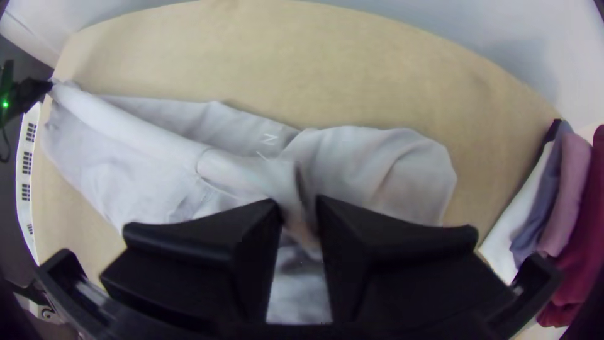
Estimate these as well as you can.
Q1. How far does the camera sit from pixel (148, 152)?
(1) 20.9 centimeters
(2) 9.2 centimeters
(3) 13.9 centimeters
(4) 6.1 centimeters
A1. 3

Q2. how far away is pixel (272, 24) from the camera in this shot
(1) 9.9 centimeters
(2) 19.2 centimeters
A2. 2

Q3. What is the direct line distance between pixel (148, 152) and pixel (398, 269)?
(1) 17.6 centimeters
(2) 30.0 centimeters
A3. 1

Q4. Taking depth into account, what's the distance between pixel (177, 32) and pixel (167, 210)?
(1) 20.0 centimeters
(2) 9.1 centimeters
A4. 1

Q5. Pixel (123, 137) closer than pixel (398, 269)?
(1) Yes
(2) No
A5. 2

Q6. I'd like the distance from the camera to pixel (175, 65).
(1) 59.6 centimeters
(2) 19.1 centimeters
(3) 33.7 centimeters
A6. 2

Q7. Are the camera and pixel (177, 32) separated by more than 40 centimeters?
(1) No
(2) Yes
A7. 1

